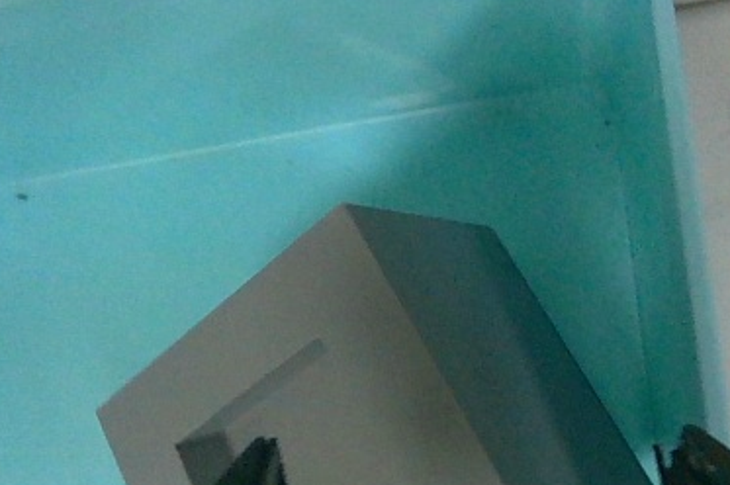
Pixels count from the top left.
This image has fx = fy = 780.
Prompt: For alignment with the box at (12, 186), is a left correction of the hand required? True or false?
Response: True.

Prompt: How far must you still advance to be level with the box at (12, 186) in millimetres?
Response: 216 millimeters.

